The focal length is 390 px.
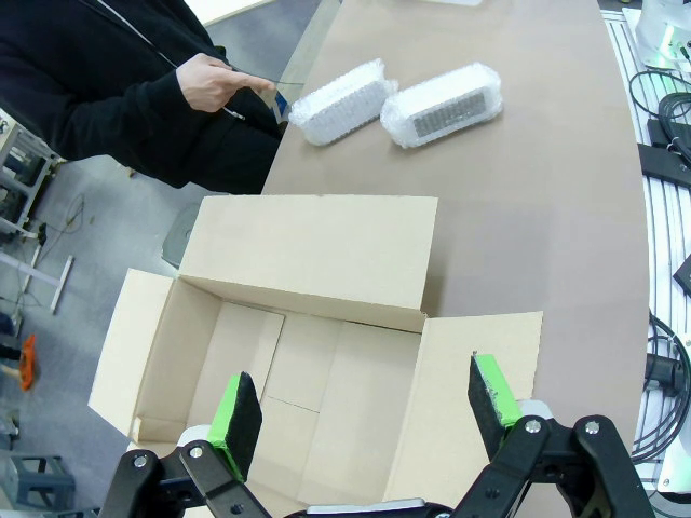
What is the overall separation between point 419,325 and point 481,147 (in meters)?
0.281

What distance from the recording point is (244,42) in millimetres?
2765

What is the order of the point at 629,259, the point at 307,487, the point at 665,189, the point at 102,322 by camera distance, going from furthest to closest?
the point at 102,322, the point at 665,189, the point at 307,487, the point at 629,259

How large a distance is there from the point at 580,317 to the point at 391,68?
0.528 meters

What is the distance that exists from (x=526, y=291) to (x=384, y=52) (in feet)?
1.724

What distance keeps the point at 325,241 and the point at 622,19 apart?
3.122 feet

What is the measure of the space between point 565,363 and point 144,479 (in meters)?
0.427

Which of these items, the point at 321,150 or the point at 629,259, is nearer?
the point at 629,259

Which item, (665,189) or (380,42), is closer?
(665,189)

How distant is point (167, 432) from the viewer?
0.509m

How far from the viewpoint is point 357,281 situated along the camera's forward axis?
1.307 ft

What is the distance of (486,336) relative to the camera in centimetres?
29.7

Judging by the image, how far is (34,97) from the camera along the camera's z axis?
18.43 inches

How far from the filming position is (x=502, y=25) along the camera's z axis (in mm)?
595

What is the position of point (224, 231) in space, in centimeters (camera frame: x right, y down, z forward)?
(-16.0, -4.2, 50.0)

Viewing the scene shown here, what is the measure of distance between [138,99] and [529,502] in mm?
754

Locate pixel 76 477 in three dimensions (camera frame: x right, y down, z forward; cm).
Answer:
(-176.2, 140.7, 184.4)

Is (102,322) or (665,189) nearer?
(665,189)

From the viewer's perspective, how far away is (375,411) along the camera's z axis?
1.453ft

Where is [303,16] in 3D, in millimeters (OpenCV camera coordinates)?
(-312, -1903, 2586)

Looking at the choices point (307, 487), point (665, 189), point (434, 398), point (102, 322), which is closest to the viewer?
point (434, 398)

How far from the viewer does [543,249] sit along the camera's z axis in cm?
43.6

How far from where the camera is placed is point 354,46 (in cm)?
72.0
